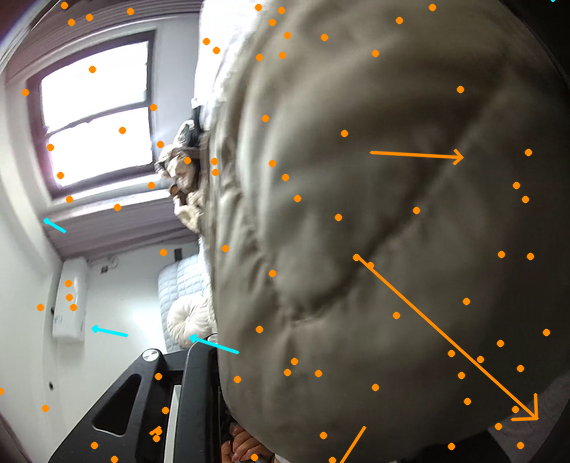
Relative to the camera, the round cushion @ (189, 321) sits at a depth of 131 centimeters.
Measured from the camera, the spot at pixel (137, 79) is 110 centimeters away.
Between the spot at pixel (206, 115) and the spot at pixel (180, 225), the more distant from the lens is the spot at pixel (180, 225).
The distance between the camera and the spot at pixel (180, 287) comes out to 162 centimeters.
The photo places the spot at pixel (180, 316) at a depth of 134 centimeters.
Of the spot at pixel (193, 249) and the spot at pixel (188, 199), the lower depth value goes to the spot at pixel (188, 199).
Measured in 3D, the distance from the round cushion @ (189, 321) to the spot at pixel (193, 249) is 108 centimeters.
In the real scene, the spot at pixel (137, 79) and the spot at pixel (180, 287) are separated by 176 centimeters, point to point.
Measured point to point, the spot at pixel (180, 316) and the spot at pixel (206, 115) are 124 centimeters apart.
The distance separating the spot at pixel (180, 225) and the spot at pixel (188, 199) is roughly 135 centimeters.
